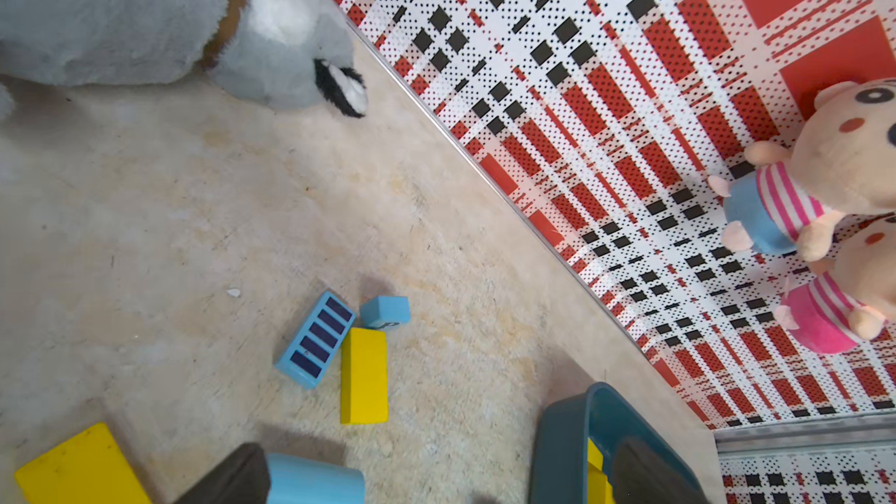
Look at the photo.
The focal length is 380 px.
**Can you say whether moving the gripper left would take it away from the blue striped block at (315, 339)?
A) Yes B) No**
B)

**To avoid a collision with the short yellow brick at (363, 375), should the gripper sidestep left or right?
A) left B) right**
B)

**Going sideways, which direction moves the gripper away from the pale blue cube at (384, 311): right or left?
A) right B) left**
A)

